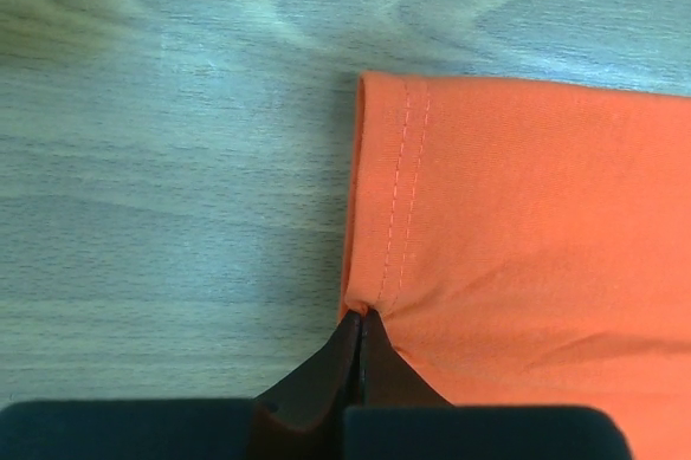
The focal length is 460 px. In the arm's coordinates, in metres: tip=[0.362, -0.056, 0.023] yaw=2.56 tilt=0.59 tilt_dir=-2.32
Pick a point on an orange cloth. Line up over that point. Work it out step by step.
Orange cloth: at (550, 250)
Spot straight below the gripper: (360, 311)
Gap right in the image ≈ 0.064 m
Gap up in the image ≈ 0.019 m
Image right, in the arm's axes = (cos(yaw), sin(yaw)) = (cos(2.56), sin(2.56)) = (-0.836, 0.549)
Image up, in the arm's axes = (-sin(yaw), cos(yaw)) = (-0.549, -0.836)
Move = gap right × image right + gap up × image up = 0.064 × (-0.836, 0.549) + 0.019 × (-0.549, -0.836) = (-0.064, 0.019) m
New position = tip + move = (0.362, -0.056) + (-0.064, 0.019) = (0.298, -0.037) m
Length of the move = √((-0.064)² + 0.019²) = 0.067 m
Already lined up (within 0.02 m)? 0.067 ≥ 0.02, so no
